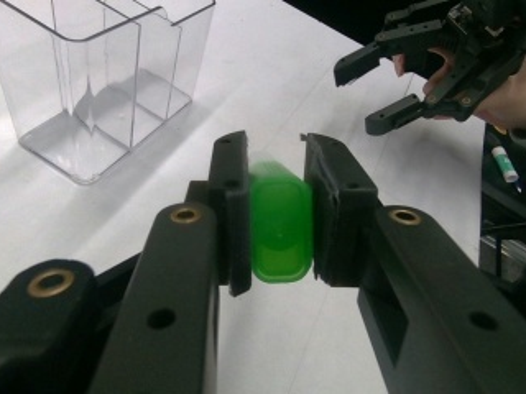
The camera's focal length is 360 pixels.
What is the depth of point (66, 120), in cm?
18.9
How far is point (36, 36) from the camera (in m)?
0.15
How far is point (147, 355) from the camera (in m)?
0.05
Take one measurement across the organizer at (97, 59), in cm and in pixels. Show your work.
Physical size ≈ 13.1 cm
Opposite edges: (4, 91), (193, 91)
Apparent size = 193 - 4 = 189 px
